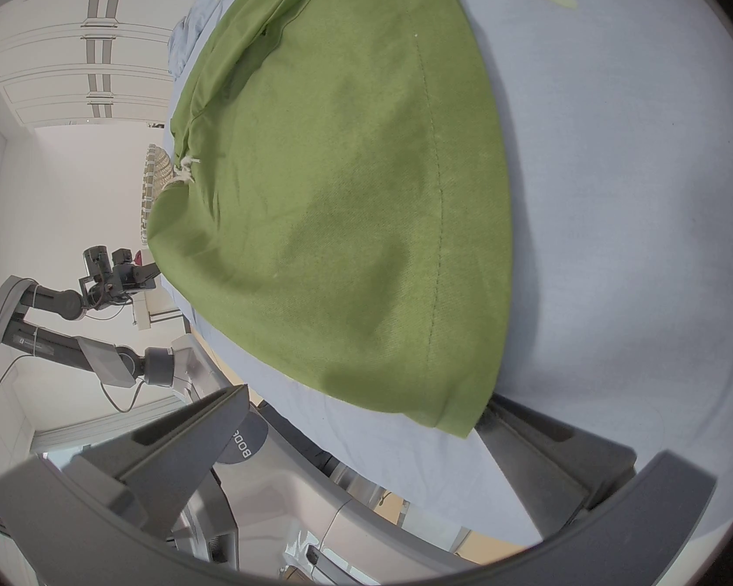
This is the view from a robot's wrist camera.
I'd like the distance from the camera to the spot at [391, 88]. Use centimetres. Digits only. 6.8
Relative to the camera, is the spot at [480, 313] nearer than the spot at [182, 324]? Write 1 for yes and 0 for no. 1
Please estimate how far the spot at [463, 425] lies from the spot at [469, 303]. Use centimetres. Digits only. 4.6
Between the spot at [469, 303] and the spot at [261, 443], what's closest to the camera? spot at [469, 303]
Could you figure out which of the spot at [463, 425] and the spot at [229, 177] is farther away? spot at [229, 177]
